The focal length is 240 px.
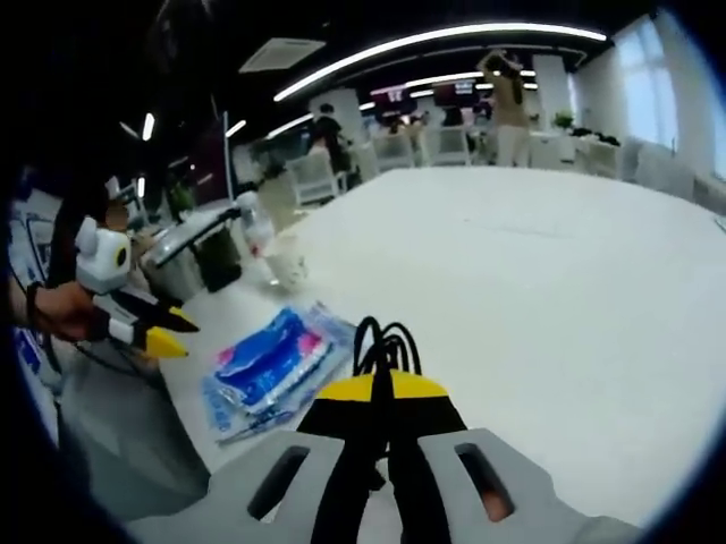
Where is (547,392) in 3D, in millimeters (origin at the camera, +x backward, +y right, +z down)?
(-153, 157, 115)

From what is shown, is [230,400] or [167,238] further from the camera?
[167,238]

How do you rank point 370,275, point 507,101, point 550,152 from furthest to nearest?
point 550,152 → point 507,101 → point 370,275

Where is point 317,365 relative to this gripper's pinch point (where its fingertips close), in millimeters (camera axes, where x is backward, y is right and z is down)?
(-112, -73, 53)

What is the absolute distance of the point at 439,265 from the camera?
0.363m

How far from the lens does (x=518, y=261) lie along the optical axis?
12.66 inches

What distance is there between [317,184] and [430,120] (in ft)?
6.218

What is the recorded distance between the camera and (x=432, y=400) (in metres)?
0.074

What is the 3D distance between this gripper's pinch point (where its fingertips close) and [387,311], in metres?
0.179

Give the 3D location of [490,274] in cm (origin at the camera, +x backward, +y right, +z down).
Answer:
(-31.5, 16.6, 1.3)

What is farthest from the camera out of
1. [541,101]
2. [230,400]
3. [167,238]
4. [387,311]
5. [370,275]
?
[541,101]

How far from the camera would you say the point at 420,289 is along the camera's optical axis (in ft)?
1.075

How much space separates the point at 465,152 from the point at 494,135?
0.472 metres

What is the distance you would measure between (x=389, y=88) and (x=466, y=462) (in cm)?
389.4

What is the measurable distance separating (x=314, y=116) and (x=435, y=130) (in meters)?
2.505

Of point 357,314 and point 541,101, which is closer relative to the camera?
point 357,314

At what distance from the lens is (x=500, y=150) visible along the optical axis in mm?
2120

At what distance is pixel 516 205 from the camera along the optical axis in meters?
0.493

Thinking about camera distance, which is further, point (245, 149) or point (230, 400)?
point (245, 149)

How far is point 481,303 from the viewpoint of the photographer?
10.84 inches

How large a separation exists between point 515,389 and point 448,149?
2583 mm

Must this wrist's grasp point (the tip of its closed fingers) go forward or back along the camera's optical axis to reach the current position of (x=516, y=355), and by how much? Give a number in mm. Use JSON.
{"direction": "forward", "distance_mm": 72}

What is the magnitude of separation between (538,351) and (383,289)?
224 mm

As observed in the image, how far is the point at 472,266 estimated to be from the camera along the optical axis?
340 mm

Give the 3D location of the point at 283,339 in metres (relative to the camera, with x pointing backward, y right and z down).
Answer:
(-0.252, -0.103, 0.084)

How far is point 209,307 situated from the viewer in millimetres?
412

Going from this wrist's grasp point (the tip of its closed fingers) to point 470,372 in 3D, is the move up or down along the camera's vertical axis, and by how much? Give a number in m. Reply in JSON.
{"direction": "down", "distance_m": 0.047}
